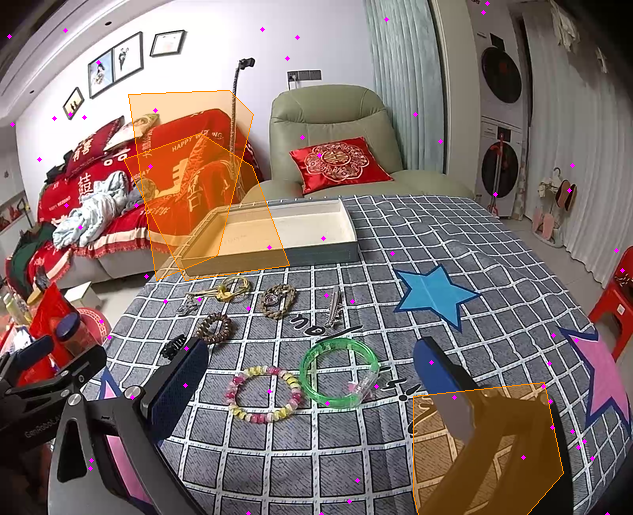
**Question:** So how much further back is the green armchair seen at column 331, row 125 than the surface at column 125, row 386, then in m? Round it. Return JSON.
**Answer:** {"estimate_m": 1.04}

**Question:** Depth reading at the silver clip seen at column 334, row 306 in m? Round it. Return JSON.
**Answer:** {"estimate_m": 0.29}

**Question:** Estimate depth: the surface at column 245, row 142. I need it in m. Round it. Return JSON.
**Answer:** {"estimate_m": 1.51}

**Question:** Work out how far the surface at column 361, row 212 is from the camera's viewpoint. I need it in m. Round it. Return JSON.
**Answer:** {"estimate_m": 0.53}

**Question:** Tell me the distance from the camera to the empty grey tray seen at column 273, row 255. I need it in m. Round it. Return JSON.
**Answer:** {"estimate_m": 0.36}

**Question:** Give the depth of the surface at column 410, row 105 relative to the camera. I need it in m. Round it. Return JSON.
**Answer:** {"estimate_m": 1.09}

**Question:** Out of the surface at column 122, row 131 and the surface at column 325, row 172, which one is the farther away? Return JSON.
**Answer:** {"estimate": "surface at column 122, row 131"}

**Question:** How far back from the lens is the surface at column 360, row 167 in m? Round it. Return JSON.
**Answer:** {"estimate_m": 1.04}

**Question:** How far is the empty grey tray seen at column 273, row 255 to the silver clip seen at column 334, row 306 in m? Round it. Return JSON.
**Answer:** {"estimate_m": 0.13}

